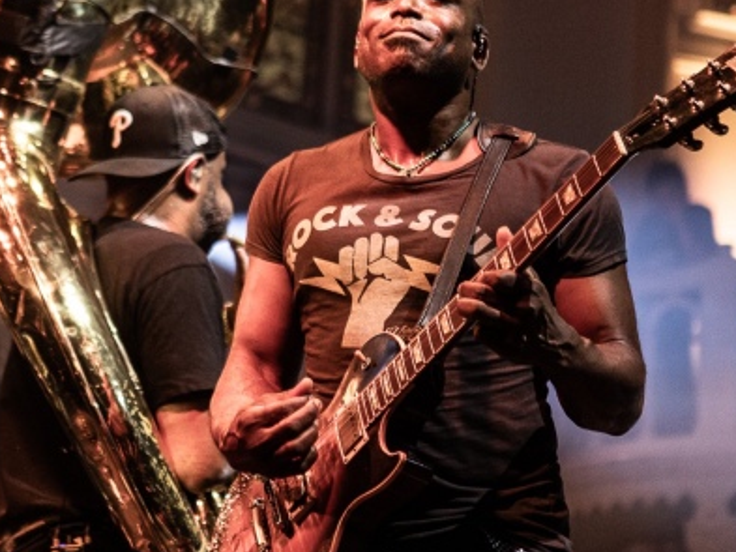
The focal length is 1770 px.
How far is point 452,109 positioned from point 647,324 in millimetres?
6165

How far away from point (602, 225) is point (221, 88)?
2.00 meters

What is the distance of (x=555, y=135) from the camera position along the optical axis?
882 centimetres

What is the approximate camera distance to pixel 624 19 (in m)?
9.24

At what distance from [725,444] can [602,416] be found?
20.0ft

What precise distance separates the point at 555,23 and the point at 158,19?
200 inches

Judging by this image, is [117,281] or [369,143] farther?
[117,281]

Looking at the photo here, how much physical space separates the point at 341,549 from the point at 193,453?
1007 millimetres

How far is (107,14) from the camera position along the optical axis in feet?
13.4

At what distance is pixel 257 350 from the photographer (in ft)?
9.01

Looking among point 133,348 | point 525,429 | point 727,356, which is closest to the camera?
point 525,429

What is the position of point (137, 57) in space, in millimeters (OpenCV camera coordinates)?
(-551, -524, 4245)

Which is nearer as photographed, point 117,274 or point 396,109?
point 396,109

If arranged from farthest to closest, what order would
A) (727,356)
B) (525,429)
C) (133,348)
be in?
(727,356), (133,348), (525,429)

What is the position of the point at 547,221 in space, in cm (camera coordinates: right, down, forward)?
(24, -7, 233)

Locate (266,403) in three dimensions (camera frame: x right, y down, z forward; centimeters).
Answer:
(-14, 17, 239)

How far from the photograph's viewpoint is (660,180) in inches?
347

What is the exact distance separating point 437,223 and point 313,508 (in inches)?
17.8

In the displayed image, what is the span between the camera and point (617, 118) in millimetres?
8940

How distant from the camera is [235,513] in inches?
106

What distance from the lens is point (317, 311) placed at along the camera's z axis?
8.69 ft

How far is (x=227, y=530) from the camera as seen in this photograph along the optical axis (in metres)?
2.71

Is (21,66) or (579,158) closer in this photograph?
(579,158)
